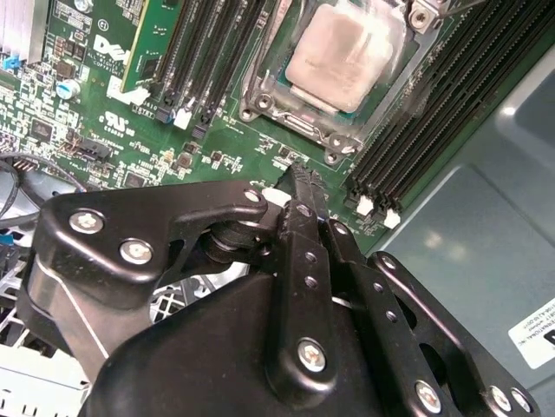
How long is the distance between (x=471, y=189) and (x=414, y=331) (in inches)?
4.45

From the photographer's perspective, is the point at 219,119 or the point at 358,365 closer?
the point at 358,365

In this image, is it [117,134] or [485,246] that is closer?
[485,246]

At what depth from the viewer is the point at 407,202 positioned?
22.0cm

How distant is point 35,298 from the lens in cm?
7.2

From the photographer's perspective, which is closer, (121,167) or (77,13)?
(77,13)

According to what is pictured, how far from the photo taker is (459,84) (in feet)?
0.59

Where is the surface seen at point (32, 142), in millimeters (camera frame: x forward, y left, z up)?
(204, 146, 39)

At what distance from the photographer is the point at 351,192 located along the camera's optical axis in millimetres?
203

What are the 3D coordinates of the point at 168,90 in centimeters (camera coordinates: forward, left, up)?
(17.8, 5.6, 6.0)

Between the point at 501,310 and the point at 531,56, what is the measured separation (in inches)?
5.07

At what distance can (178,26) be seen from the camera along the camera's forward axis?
0.538 ft

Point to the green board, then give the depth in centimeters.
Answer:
(235,143), 20.2 centimeters

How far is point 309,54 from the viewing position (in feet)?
0.55

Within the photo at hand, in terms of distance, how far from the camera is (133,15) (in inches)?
6.54

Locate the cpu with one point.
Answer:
[347,54]

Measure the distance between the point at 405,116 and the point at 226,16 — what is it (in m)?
0.11

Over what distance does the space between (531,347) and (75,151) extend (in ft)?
0.80

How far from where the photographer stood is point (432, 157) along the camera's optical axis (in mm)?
201
